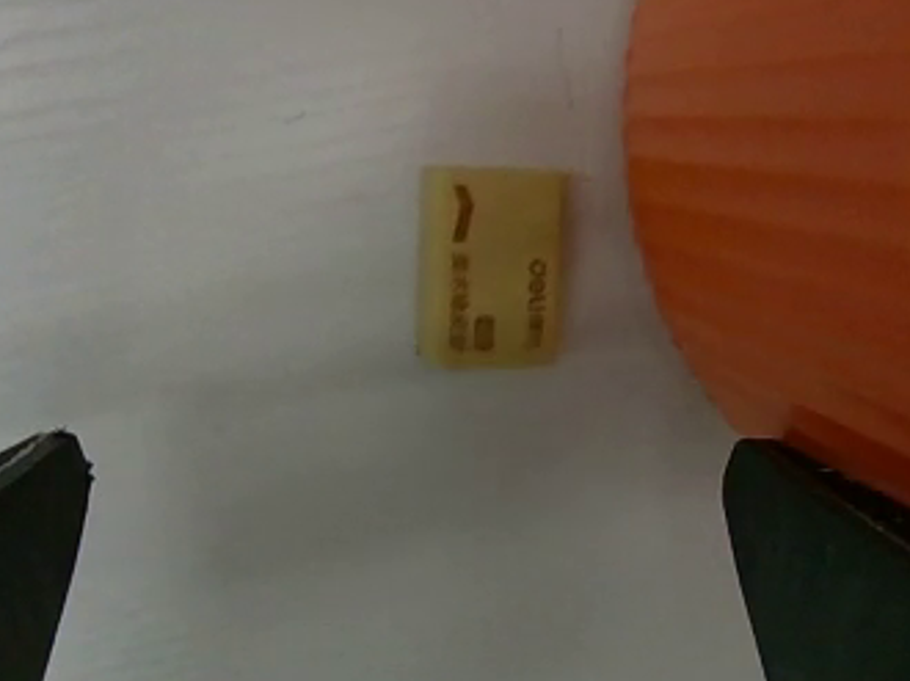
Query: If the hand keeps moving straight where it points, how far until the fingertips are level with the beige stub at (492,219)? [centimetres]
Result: 4.7 centimetres.
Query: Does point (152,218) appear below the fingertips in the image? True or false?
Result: False.
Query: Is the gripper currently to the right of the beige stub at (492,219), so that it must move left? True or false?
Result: False.
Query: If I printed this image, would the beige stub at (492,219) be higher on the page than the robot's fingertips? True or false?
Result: True.
